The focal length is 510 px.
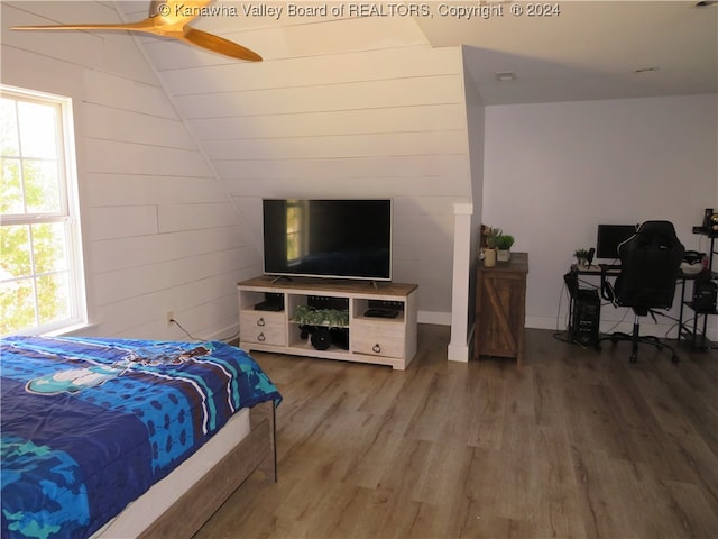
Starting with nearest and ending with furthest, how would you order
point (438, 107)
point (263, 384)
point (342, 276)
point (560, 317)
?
1. point (263, 384)
2. point (438, 107)
3. point (342, 276)
4. point (560, 317)

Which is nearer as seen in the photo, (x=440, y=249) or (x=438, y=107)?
(x=438, y=107)

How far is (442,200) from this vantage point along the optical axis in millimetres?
4125

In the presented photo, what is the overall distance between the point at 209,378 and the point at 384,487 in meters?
1.01

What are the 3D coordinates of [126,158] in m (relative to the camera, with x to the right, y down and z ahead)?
(-1.55, -0.73, 3.37)

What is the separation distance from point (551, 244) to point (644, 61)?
2.02m

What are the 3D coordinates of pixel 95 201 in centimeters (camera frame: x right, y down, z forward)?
(-164, -42, 317)

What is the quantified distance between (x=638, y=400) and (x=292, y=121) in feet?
10.0

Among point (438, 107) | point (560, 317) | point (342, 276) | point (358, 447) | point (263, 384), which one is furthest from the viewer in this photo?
point (560, 317)

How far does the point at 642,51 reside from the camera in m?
3.05

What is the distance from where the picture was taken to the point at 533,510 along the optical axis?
223cm

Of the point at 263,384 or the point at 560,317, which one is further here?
the point at 560,317

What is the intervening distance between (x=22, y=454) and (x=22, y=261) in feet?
5.88

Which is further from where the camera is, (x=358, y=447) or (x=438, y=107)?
(x=438, y=107)

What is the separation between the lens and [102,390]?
1847 mm

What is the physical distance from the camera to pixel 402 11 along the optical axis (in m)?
2.68

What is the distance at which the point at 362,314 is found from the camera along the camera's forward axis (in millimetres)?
4145

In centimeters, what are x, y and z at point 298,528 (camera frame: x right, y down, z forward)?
(-25, 108, 211)

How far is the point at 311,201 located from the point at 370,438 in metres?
2.05

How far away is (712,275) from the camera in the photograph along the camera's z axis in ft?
14.1

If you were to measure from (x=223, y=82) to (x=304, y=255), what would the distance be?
149cm

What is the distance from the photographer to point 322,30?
2.93m

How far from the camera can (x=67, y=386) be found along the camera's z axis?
1888 mm
